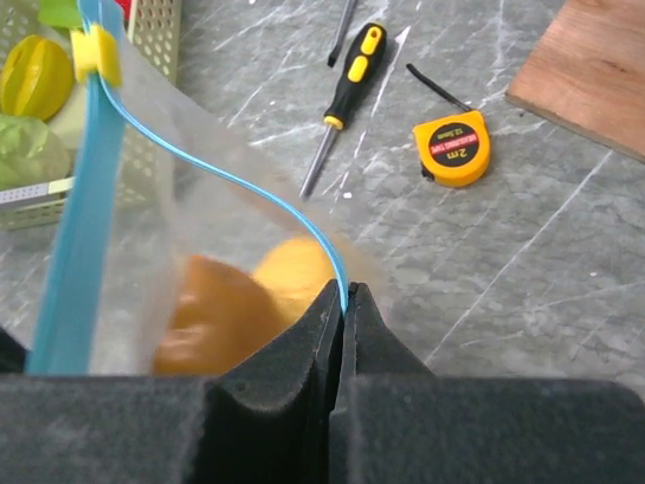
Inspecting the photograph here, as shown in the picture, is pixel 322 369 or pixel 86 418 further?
pixel 322 369

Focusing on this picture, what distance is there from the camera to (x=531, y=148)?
1.304ft

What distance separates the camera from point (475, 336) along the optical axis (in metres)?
0.370

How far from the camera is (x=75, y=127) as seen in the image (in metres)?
0.557

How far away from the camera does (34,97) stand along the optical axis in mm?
546

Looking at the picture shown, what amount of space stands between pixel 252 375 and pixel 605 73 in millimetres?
412

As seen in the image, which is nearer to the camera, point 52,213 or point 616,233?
point 616,233

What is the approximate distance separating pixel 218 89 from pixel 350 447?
0.524 metres

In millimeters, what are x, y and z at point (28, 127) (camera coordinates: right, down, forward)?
(-262, -103, 478)

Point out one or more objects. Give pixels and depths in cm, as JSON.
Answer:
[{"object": "tape measure", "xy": [455, 147], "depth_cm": 39.7}]

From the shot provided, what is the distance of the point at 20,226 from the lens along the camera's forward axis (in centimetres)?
53.3

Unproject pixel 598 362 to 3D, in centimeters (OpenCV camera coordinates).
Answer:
(18.9, 8.3, 33.9)

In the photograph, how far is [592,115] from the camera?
37.8 cm

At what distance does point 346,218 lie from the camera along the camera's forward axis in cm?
43.1

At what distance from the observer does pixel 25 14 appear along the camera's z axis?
60.4 cm

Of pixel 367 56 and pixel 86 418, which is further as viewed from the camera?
pixel 367 56

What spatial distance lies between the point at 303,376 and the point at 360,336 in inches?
0.86
